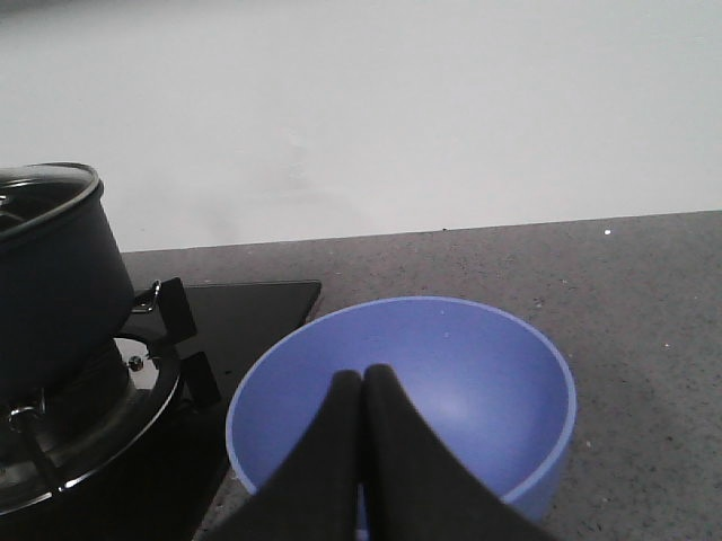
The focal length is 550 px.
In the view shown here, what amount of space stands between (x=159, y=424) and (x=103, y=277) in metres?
0.097

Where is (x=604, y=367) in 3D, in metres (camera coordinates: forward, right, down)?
(0.337, 0.145, 0.066)

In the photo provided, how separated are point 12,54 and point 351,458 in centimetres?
65.9

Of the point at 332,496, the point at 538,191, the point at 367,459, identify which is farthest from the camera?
the point at 538,191

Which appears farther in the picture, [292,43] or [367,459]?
[292,43]

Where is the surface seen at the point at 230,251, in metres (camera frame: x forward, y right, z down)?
(0.587, -0.143, -0.007)

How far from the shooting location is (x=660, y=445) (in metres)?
0.278

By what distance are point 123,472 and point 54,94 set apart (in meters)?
0.442

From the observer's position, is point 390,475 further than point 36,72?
No

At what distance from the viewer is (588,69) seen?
1.583 feet

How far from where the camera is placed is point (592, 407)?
1.014 feet

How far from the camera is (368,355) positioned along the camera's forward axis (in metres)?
0.310

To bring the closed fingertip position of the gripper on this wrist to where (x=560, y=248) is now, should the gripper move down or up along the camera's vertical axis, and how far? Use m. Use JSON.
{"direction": "up", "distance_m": 0.041}

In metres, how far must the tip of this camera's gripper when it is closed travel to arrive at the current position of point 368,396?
0.021

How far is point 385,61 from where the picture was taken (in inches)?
20.14

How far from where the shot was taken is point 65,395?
327 millimetres

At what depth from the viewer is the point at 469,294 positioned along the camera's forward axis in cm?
44.0

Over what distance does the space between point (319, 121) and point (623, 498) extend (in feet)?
1.364

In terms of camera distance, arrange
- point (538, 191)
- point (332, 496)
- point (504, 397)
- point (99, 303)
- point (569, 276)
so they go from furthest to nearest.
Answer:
point (538, 191)
point (569, 276)
point (99, 303)
point (504, 397)
point (332, 496)

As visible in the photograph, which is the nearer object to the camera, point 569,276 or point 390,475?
point 390,475

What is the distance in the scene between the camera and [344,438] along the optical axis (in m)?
0.084

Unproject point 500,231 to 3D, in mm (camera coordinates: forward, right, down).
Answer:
(528, 129, -26)

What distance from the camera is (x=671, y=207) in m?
0.522

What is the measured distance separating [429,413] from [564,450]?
118 millimetres

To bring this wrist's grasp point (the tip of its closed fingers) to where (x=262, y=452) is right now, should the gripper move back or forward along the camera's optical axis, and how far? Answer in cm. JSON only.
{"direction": "forward", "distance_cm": 13.2}

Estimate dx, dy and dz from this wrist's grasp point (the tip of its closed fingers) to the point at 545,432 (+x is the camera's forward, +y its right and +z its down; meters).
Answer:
(0.118, 0.076, 0.042)

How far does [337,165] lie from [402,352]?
0.978 ft
